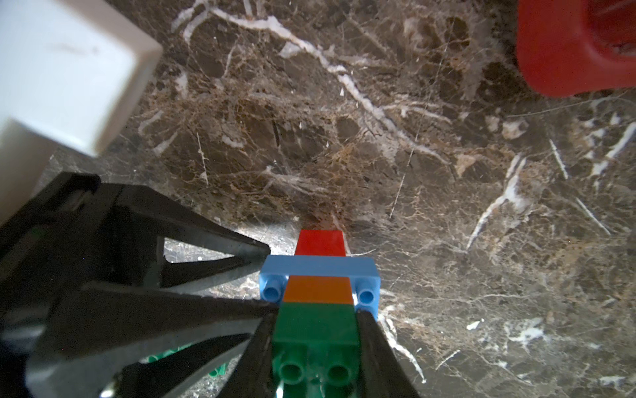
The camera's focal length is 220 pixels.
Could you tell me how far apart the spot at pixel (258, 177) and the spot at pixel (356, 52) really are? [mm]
I get 101 mm.

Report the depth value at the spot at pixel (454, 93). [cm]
Close to 14.6 cm.

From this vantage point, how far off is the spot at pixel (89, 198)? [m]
Looks like 0.107 m.

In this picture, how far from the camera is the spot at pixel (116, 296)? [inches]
Roughly 2.8 in.

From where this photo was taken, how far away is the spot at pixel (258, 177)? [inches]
Approximately 6.4 in.

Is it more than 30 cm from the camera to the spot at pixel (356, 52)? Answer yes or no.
No

